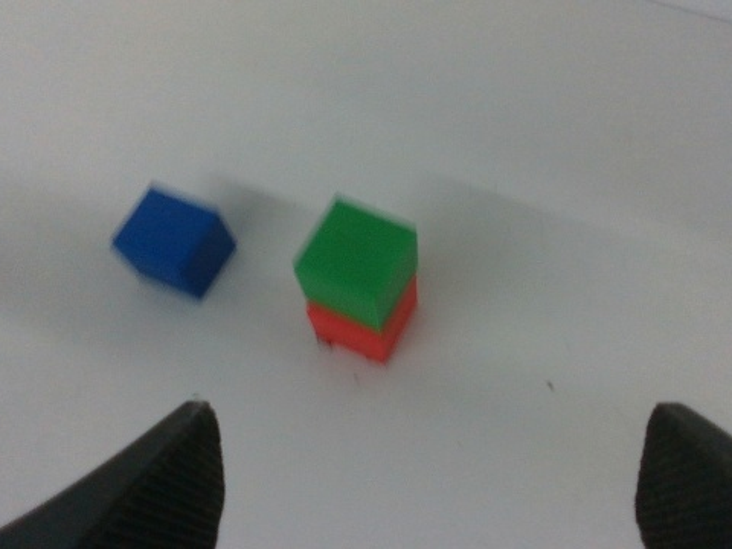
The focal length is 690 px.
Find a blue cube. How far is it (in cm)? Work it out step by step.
Location: (174, 241)
Endpoints: (132, 211), (219, 269)
Size in pixels = sqrt((219 - 132)^2 + (269 - 211)^2) = 105 px
Physical size: about 6.5 cm
Depth = focal length * physical size / size in pixels = 690 * 6.5 / 105 = 42.7 cm
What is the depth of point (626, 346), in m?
0.442
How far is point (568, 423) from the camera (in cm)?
42.0
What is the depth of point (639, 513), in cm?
11.9
